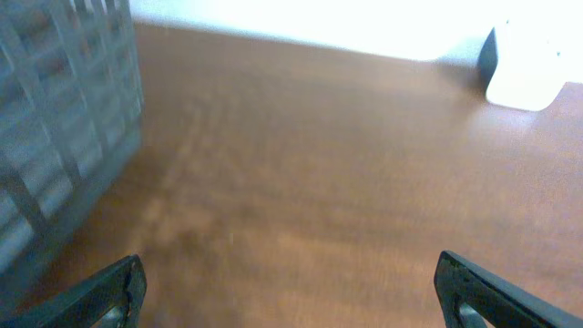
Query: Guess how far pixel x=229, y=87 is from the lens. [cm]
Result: Roughly 41.0 cm from the viewpoint.
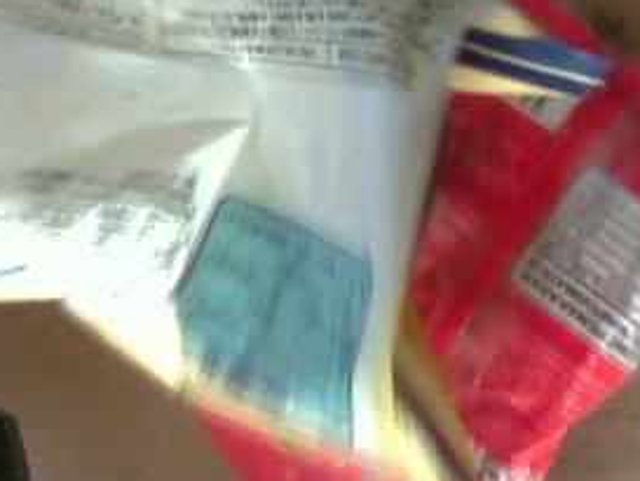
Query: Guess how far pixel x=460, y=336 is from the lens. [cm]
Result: Roughly 17.2 cm from the viewpoint.
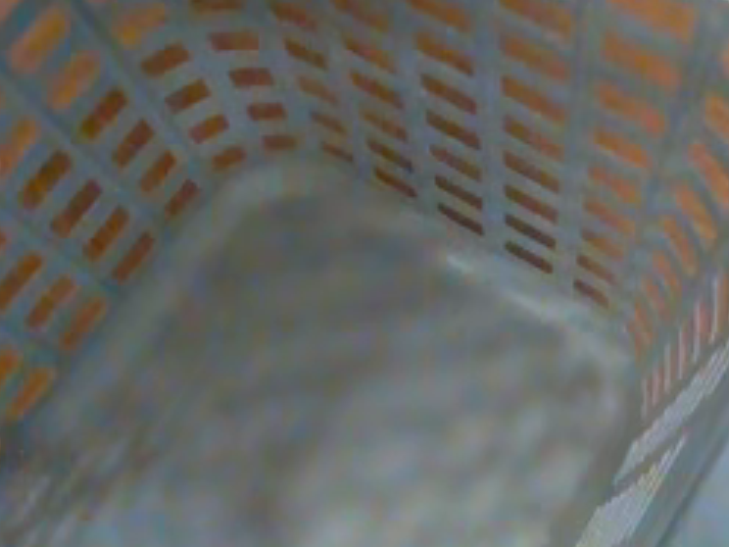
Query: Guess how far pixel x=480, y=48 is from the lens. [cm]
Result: Roughly 31.8 cm from the viewpoint.
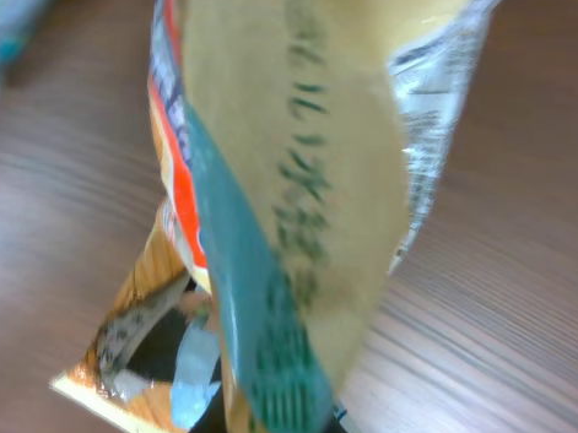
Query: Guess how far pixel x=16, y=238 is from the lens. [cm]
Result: Roughly 19.9 cm from the viewpoint.
